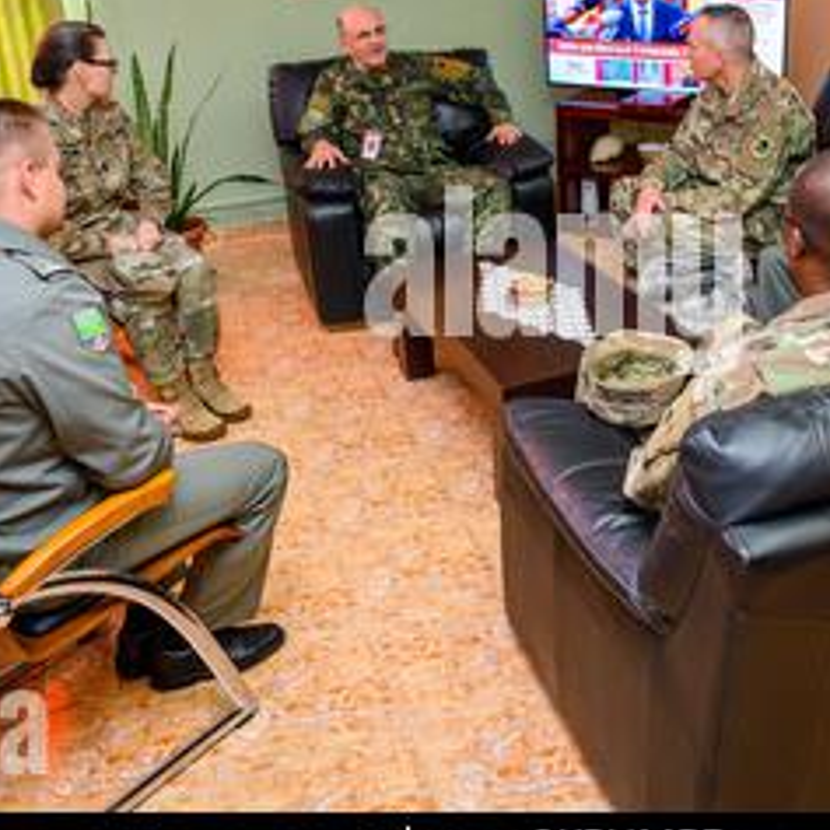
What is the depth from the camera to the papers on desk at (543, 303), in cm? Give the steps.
Edges: (477, 299), (587, 311)
Real span across the line of sight ≈ 31.7 cm
Span in pixels = √((587 - 477)² + (311 - 299)²) = 111 px
Focal length ≈ 1050 px
Distance = focal length · real span / span in pixels = 1050 · 31.7 / 111 = 299.9 cm
